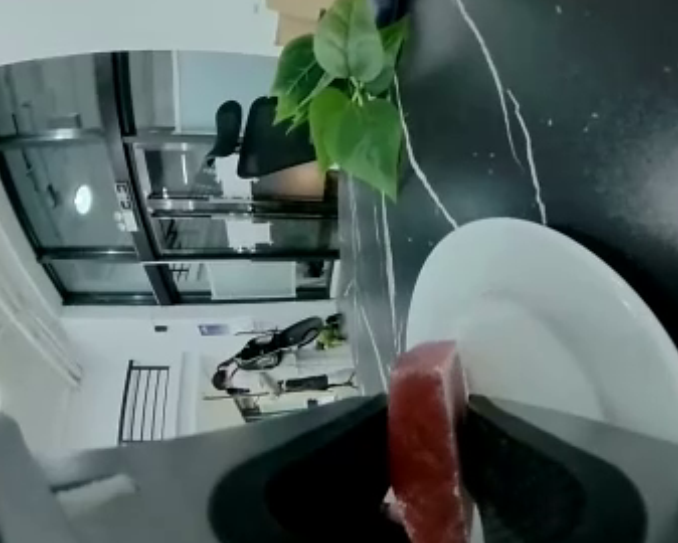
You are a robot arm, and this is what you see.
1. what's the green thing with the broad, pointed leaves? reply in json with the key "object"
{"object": "plant"}
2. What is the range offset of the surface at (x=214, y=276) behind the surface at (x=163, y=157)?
Roughly 145cm.
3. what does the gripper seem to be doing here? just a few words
moving a red block-like item over a plate
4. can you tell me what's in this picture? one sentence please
a gripper holds a reddish block-shaped item by a white plate on a black marble-look table, with a green leafy plant and an office with glass partitions behind it.
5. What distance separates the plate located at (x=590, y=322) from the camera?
Roughly 6cm.
